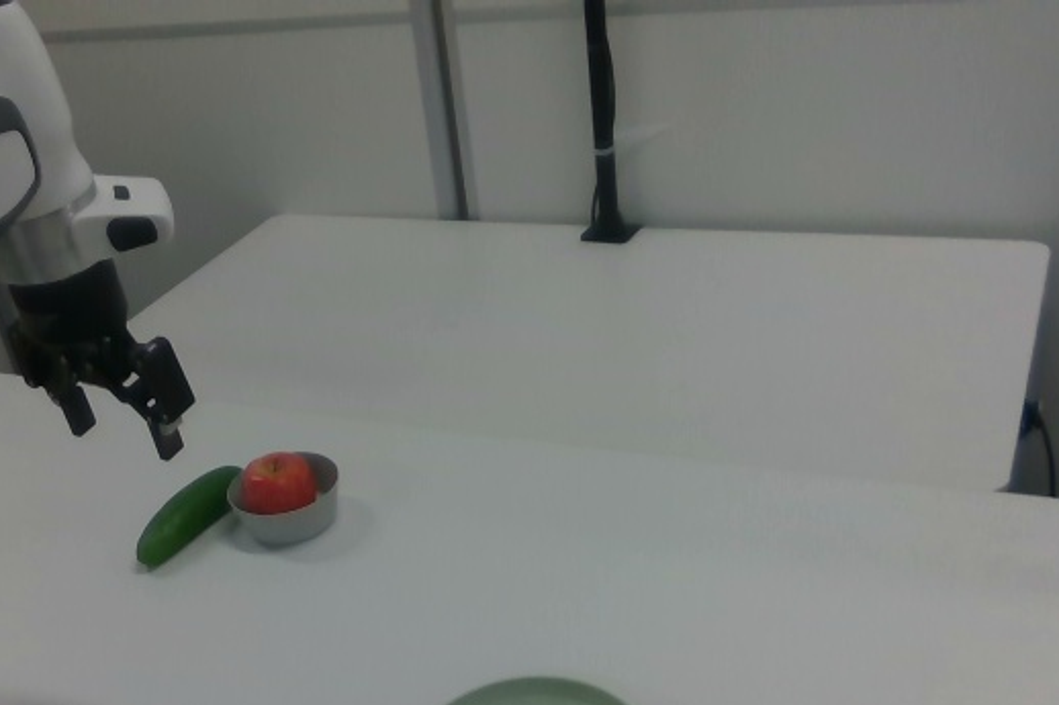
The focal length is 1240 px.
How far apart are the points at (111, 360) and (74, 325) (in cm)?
4.3
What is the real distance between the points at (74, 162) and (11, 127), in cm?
8.2
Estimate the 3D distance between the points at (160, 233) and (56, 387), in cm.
17.9
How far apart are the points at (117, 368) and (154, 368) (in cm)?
3.6
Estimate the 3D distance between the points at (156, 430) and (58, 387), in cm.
8.8
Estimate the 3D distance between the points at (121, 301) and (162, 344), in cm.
4.4
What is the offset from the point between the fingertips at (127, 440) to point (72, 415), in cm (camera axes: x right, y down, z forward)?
-4.5, -2.0, 0.2
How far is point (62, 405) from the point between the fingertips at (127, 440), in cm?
5.7
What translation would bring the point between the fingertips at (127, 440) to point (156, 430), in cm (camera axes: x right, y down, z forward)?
3.3, -0.6, -4.8
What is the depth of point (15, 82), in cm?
76.6
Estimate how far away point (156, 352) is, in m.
0.894
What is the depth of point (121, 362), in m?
0.905
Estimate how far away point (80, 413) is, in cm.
99.6
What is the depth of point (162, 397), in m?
0.904
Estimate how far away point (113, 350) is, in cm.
90.0
